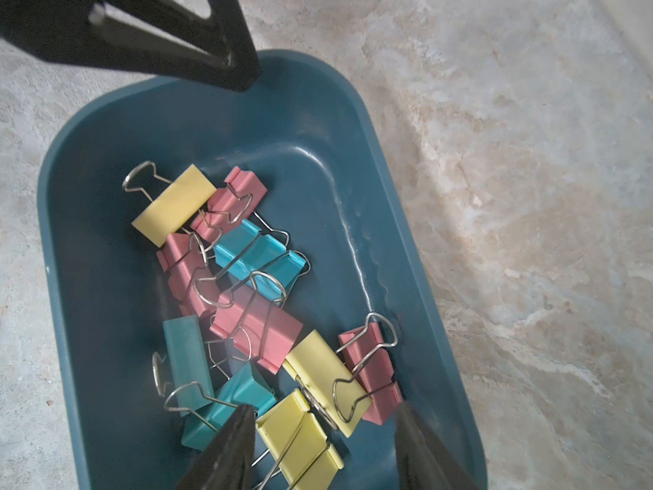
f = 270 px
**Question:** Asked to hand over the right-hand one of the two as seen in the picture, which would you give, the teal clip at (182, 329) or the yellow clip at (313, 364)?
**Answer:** the yellow clip

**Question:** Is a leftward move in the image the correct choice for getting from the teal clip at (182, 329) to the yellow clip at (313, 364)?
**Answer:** no

